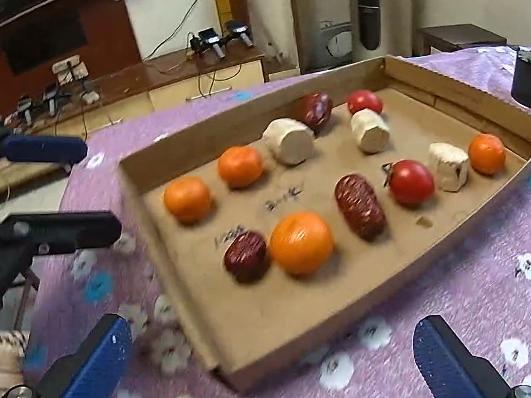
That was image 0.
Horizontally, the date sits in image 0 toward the right.
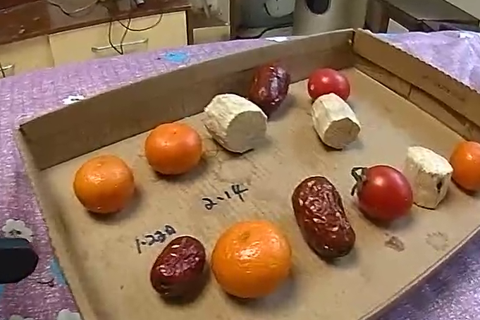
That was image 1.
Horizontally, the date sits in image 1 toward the right.
